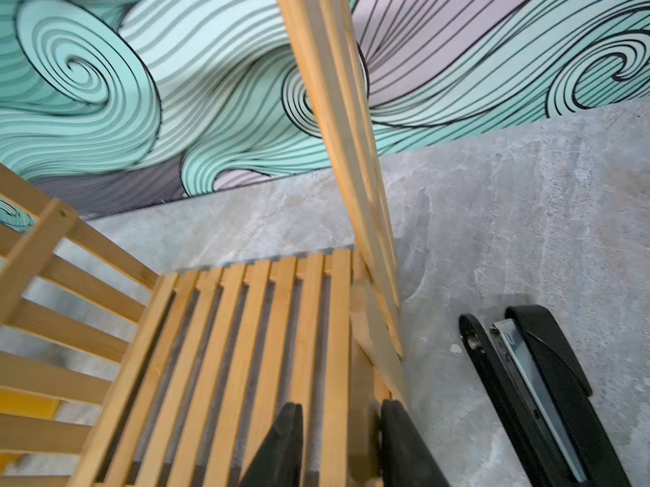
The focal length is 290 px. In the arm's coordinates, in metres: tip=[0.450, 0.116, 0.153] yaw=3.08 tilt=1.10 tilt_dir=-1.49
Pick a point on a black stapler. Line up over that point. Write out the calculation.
Black stapler: pixel (539, 397)
Spot straight below the gripper: (391, 445)
Error right in the image ≈ 0.100 m
Error up in the image ≈ 0.022 m
Image right, in the arm's axes = (cos(yaw), sin(yaw)) = (cos(3.08), sin(3.08)) = (-0.998, 0.062)
Image up, in the arm's axes = (-sin(yaw), cos(yaw)) = (-0.062, -0.998)
Move = error right · image right + error up · image up = 0.100 · (-0.998, 0.062) + 0.022 · (-0.062, -0.998) = (-0.101, -0.016) m
New position = tip + move = (0.450, 0.116) + (-0.101, -0.016) = (0.349, 0.100) m
Distance to move = √((-0.101)² + (-0.016)²) = 0.102 m
Lined up already (within 0.02 m)? 0.102 ≥ 0.02, so no
